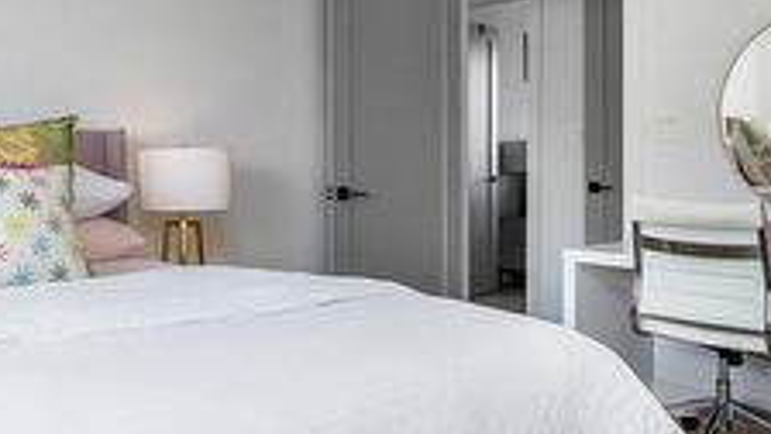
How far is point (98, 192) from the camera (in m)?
3.131
